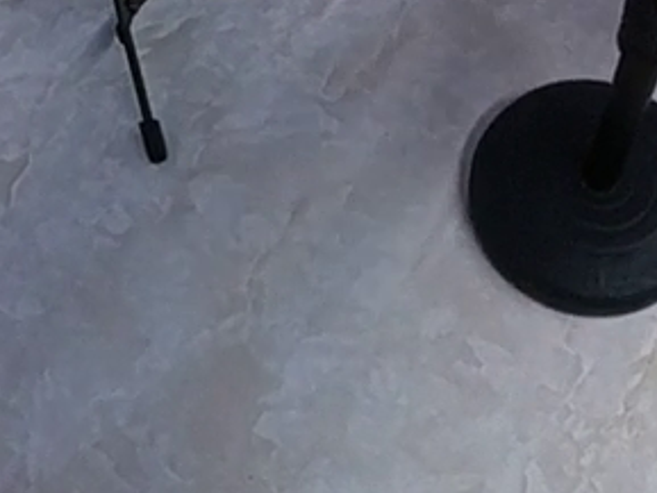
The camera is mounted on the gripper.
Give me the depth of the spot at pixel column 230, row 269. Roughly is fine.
The spot at pixel column 230, row 269 sits about 37 cm away.
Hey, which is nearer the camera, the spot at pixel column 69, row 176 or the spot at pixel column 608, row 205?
The spot at pixel column 608, row 205 is in front.
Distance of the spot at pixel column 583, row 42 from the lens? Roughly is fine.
Approximately 39 cm.
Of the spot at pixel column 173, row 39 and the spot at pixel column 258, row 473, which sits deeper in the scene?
I think the spot at pixel column 173, row 39.
